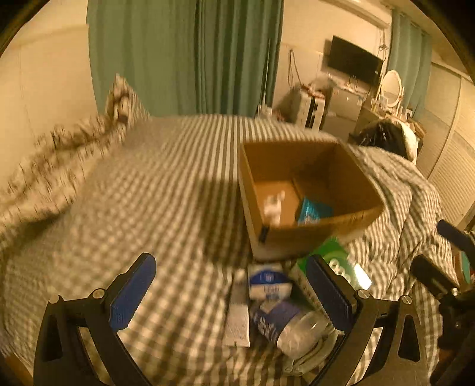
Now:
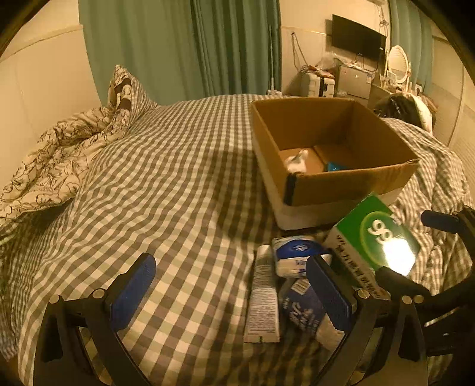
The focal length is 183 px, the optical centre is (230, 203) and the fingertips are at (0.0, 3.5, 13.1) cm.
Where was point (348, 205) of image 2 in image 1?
[312, 244]
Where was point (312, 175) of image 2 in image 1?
[282, 227]
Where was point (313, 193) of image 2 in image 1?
[283, 237]
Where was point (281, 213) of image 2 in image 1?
[256, 245]
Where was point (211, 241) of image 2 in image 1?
[198, 266]
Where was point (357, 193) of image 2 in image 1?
[321, 235]
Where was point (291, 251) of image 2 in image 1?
[261, 280]
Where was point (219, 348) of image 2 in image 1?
[205, 349]
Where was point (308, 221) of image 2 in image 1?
[278, 253]
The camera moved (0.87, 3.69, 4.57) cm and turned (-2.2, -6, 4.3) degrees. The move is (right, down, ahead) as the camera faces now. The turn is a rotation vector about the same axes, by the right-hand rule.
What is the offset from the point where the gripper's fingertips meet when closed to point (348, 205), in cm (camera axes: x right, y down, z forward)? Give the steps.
Same point in image 1: (312, 244)
Lens distortion: too large to triangulate
Depth ≈ 18.3 cm
Right of the camera ≈ 13.9 cm
Down from the camera ≈ 0.3 cm
Offset = (right, down, depth) - fingertips = (13.9, 0.3, 18.3) - (0.0, 3.5, 13.1) = (13.9, -3.2, 5.2) cm
If I closed now, would that point be between the fingertips? no
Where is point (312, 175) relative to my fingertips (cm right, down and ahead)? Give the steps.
Same point in image 1: (282, 227)
Lens distortion: small
With the camera's turn undone = (282, 227) rotated by (2.2, 6, -4.3) degrees = (305, 216)
Disparity in y = 216 - 175 = 41 px
Pixels from centre = 216 - 203 = 13 px
Depth = (focal length · move down - pixels from centre · move ahead) / disparity = (183 · 3.69 - 13 · 4.57) / 41 = (675.27 - 59.41) / 41 = 615.86 / 41 = 15.0 cm
Right of the camera ≈ 7.2 cm
Down from the camera ≈ -2.5 cm
Offset = (right, down, depth) - fingertips = (7.2, -2.5, 15.0) - (0.0, 3.5, 13.1) = (7.2, -6.0, 1.9) cm
If I closed now, would that point be between the fingertips? no
